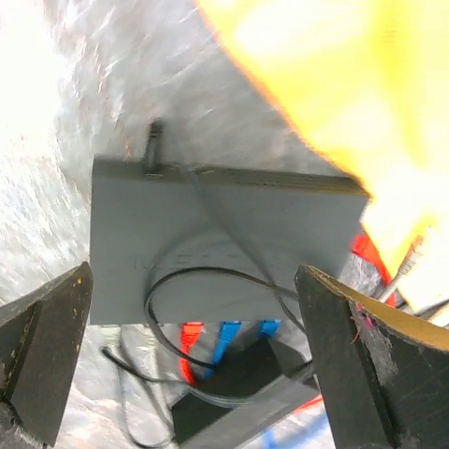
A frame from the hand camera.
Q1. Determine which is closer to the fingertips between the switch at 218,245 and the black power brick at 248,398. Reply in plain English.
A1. The closer one is the switch.

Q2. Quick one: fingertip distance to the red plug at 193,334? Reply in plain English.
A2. It's 13 centimeters.

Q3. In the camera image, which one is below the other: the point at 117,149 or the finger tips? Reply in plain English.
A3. The finger tips appear below the point at 117,149 in the camera image.

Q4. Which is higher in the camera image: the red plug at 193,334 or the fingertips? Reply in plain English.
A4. In the camera image, the fingertips appear higher than the red plug at 193,334.

